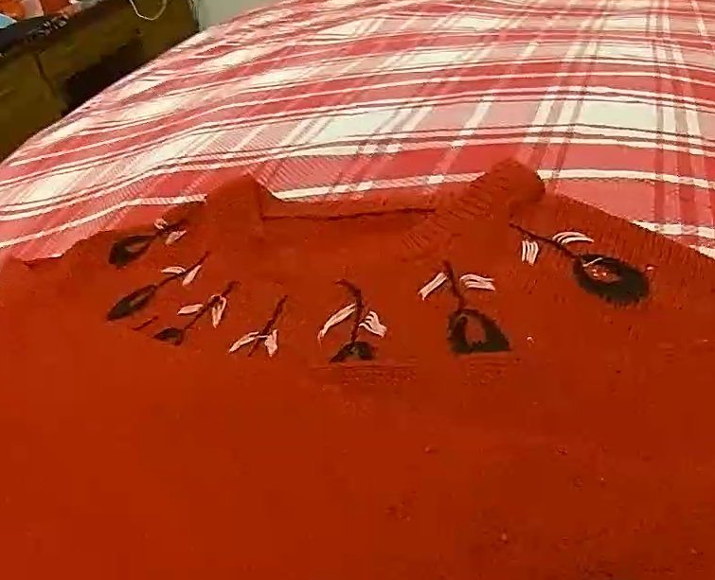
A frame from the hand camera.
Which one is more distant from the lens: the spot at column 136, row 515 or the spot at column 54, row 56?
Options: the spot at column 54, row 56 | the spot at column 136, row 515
the spot at column 54, row 56
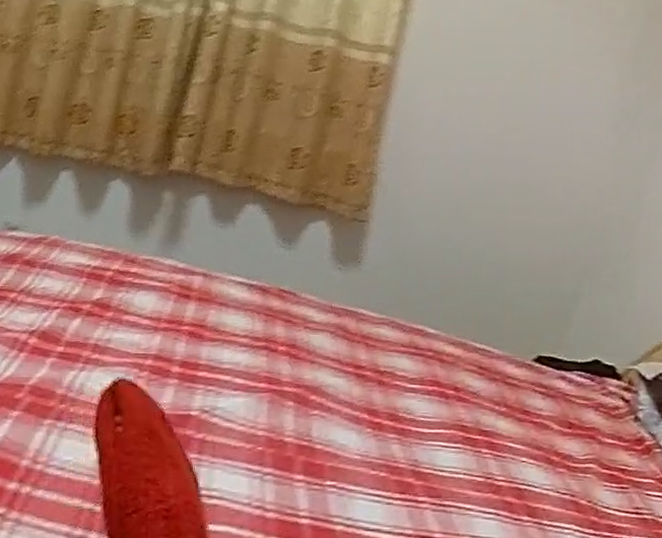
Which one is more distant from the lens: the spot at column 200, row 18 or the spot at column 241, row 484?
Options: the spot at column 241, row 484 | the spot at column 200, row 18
the spot at column 200, row 18
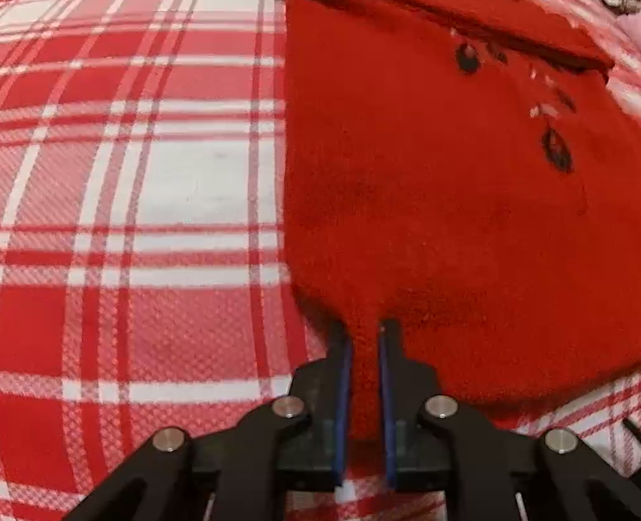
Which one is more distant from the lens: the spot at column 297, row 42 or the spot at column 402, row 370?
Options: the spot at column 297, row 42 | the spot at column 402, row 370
the spot at column 297, row 42
